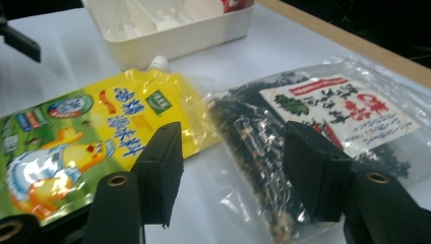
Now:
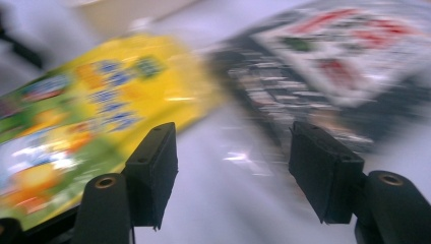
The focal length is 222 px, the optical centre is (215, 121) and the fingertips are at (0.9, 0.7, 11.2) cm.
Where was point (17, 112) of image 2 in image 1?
[40, 126]
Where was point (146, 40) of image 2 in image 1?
[161, 76]
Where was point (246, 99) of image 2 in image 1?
[241, 147]
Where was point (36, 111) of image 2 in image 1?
[57, 127]
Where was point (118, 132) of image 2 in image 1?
[128, 157]
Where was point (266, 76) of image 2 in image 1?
[262, 131]
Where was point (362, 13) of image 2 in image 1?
[352, 86]
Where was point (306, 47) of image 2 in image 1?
[302, 109]
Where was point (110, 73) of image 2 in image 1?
[125, 102]
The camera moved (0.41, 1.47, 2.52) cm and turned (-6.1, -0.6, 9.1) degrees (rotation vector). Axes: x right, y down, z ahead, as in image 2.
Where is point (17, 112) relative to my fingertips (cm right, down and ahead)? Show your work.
Match in image 1: (40, 126)
Lens distortion: small
Without the rotation = (40, 126) rotated by (6.1, 0.6, -9.1) degrees = (45, 130)
Disparity in x = 45 - 17 = 28 px
Pixels from centre = 45 - 215 = -170 px
Depth = (focal length · move right - pixels from centre · move ahead) / disparity = (222 · 0.41 - (-170) · 2.52) / 28 = (91.02 - (-428.4)) / 28 = 519.42 / 28 = 18.6 cm
Right of the camera = (x - centre x) · depth / focal length = (17 - 215) · 18.6 / 222 = -16.6 cm
Down from the camera = (y - centre y) · depth / focal length = (112 - 121) · 18.6 / 222 = -0.8 cm
From the fingertips = (right, down, depth) - fingertips = (-16.6, -0.8, 18.6) - (0.9, 0.7, 11.2) = (-17.5, -1.5, 7.4) cm
Would closing now pinch that exact spot? no
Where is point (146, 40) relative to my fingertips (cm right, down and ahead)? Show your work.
Match in image 1: (161, 76)
Lens distortion: small
Without the rotation = (161, 76) rotated by (6.1, 0.6, -9.1) degrees = (154, 60)
Disparity in y = 60 - 40 = 20 px
Pixels from centre = 60 - 121 = -61 px
Depth = (focal length · move down - pixels from centre · move ahead) / disparity = (222 · 1.47 - (-61) · 2.52) / 20 = (326.34 - (-153.72)) / 20 = 480.06 / 20 = 24.0 cm
Right of the camera ≈ -7.4 cm
Down from the camera ≈ -8.9 cm
From the fingertips = (right, down, depth) - fingertips = (-7.4, -8.9, 24.0) - (0.9, 0.7, 11.2) = (-8.3, -9.6, 12.8) cm
Would closing now pinch that exact spot? no
